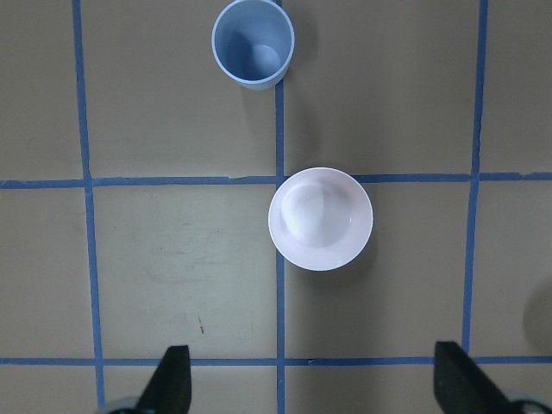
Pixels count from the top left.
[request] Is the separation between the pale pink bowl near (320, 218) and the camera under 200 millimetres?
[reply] no
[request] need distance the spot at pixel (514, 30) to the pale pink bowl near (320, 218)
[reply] around 305 millimetres
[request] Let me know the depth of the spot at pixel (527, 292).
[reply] around 514 millimetres
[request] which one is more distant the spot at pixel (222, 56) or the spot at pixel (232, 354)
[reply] the spot at pixel (232, 354)
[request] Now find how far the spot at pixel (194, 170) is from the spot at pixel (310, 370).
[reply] around 299 millimetres
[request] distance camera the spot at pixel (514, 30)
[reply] around 452 millimetres
